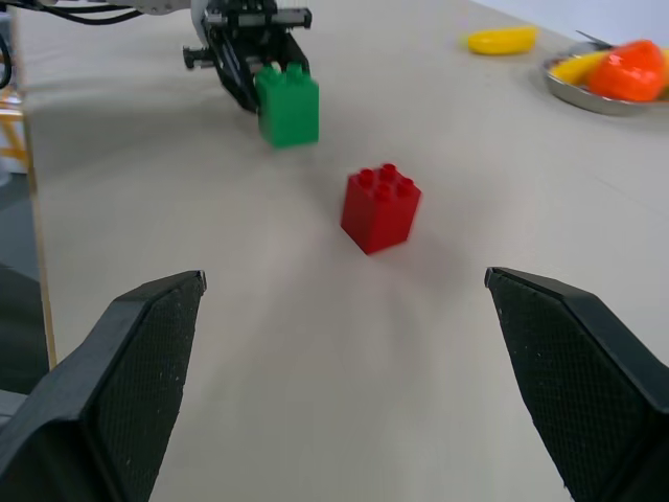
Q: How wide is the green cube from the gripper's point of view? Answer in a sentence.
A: Edge to edge, the green cube spans 4.2 cm.
